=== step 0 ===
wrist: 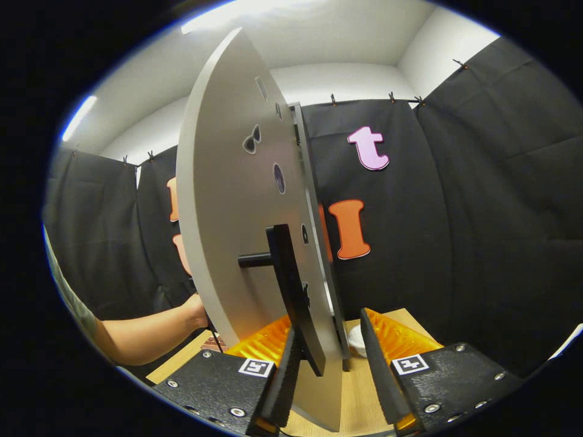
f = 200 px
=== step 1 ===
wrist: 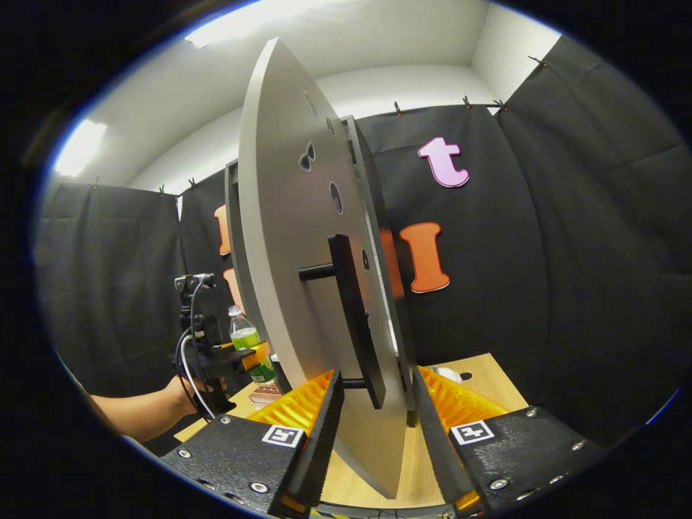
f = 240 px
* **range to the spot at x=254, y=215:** 11 centimetres
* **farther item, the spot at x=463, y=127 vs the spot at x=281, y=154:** the spot at x=463, y=127
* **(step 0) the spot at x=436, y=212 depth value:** 63 centimetres
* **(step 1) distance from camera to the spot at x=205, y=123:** 142 centimetres
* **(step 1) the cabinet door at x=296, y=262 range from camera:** 14 centimetres
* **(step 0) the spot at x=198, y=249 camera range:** 10 centimetres
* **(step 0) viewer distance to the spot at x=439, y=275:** 61 centimetres
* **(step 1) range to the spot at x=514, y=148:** 60 centimetres
